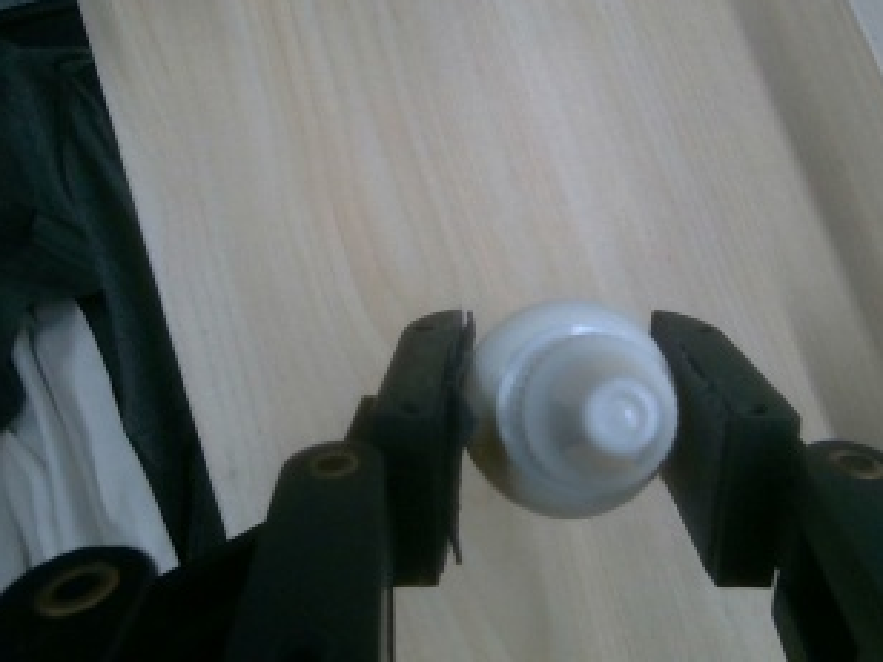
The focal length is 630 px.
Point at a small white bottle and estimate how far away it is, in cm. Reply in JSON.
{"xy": [571, 411], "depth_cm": 7.8}
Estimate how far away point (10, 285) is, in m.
0.223
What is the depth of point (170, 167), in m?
0.165
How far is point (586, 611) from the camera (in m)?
0.156
